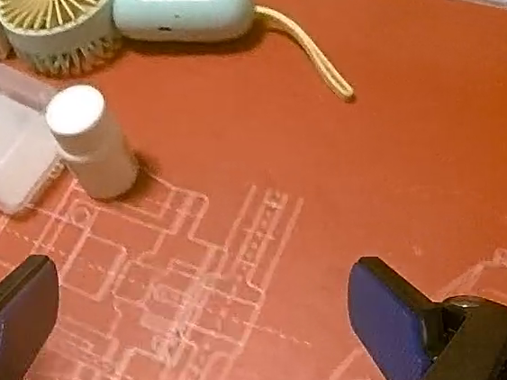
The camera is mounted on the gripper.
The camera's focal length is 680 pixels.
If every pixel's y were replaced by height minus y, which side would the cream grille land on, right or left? left
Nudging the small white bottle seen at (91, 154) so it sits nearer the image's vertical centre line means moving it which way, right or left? right
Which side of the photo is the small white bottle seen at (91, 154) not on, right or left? right
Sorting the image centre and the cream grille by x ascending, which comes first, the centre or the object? the object
